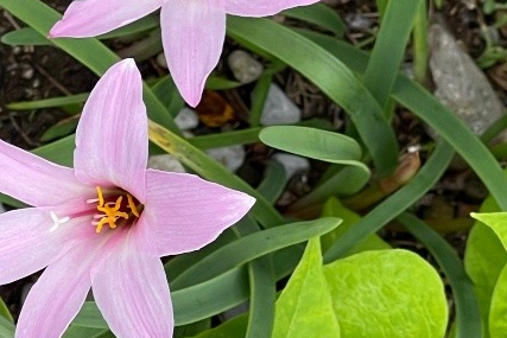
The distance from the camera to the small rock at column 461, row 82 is 43.5 centimetres.
